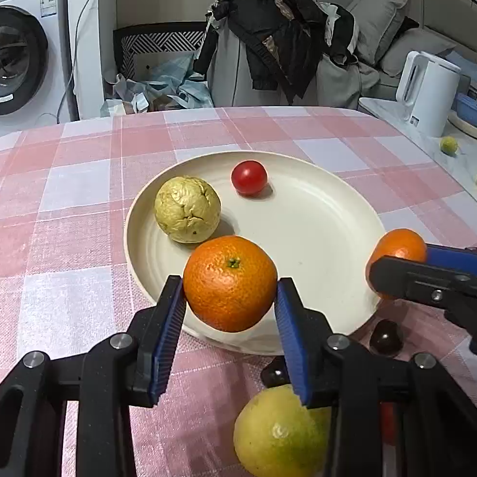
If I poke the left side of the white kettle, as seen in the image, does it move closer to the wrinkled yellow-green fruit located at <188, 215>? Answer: no
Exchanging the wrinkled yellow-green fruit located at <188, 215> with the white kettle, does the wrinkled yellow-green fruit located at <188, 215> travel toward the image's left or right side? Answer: right
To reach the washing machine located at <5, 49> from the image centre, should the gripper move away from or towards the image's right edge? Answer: away from
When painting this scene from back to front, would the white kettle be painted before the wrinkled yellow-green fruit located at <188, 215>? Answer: yes
